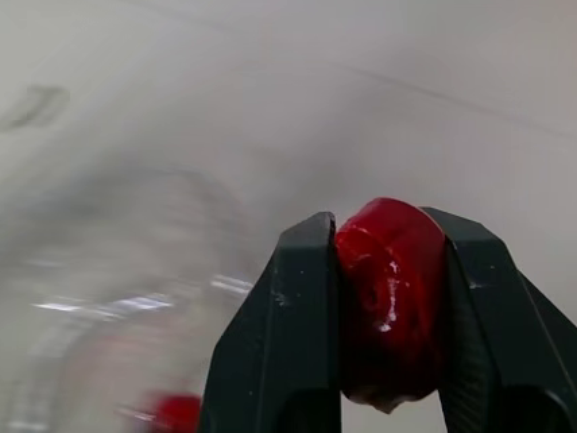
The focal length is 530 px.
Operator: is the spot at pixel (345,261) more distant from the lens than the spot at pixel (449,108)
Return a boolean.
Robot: False
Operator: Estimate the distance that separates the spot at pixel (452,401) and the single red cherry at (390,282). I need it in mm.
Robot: 18 mm.
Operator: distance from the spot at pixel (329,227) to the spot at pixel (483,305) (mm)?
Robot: 26 mm.
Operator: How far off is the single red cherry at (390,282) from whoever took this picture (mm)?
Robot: 71 mm.
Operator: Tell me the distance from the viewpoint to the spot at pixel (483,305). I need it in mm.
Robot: 63 mm.
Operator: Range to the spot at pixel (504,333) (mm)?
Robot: 60 mm.
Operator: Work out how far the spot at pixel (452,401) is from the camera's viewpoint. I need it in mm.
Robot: 71 mm.
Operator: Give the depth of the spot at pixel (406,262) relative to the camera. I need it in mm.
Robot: 72 mm.
